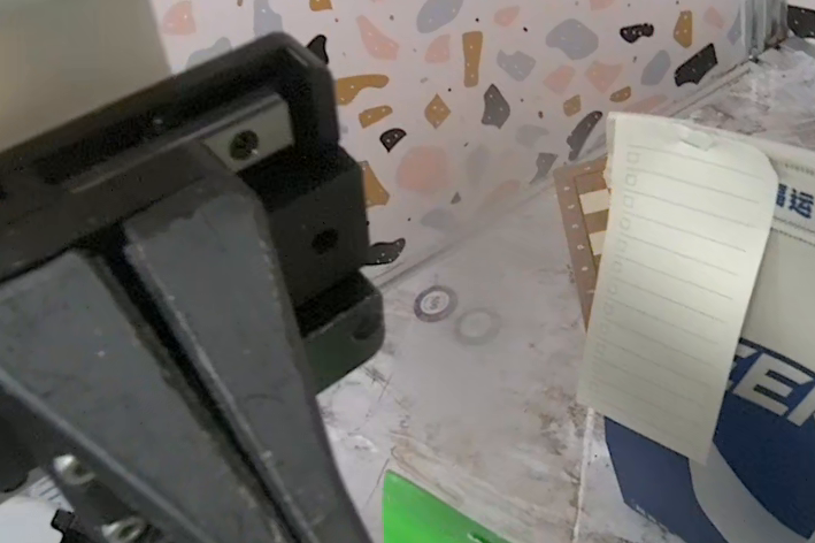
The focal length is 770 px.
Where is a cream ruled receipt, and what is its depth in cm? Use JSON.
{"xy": [692, 180], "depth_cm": 32.0}
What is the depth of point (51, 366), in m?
0.102
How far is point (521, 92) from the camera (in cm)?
77.7
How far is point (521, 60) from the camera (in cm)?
75.8
